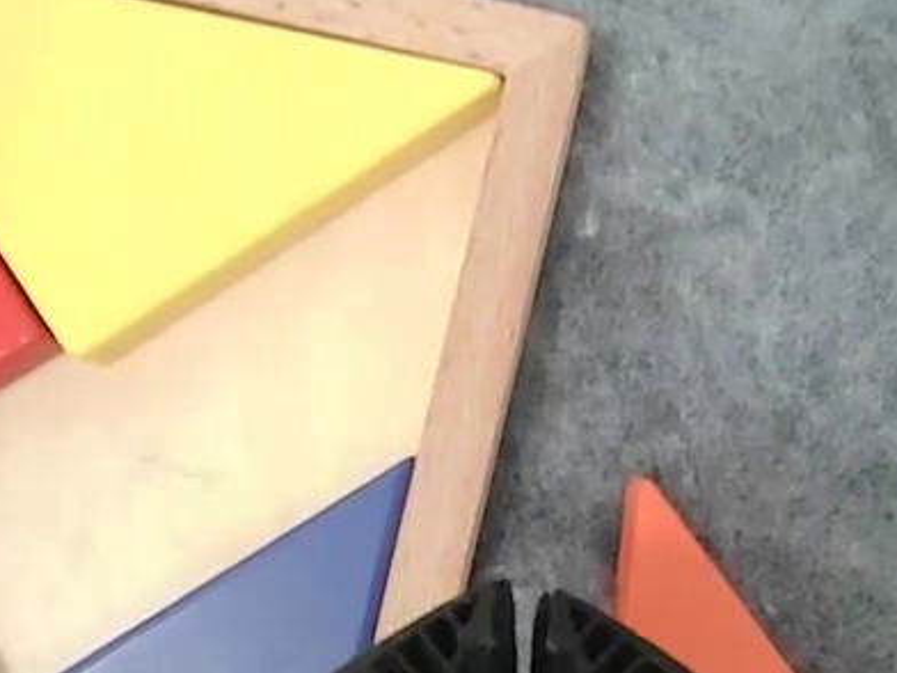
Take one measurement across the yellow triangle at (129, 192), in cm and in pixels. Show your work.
Real size ≈ 4.9 cm
Endpoints: (96, 356), (168, 4)
Apparent size = sqrt((168 - 96)^2 + (356 - 4)^2) = 359 px
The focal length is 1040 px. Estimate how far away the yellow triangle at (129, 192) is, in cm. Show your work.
Distance = focal length * real size / apparent size = 1040 * 4.9 / 359 = 14.2 cm
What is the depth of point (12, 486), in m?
0.149
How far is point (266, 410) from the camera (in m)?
0.149
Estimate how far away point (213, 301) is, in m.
0.150
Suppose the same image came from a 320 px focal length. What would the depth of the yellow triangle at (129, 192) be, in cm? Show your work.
Distance = focal length * real size / apparent size = 320 * 4.9 / 359 = 4.4 cm
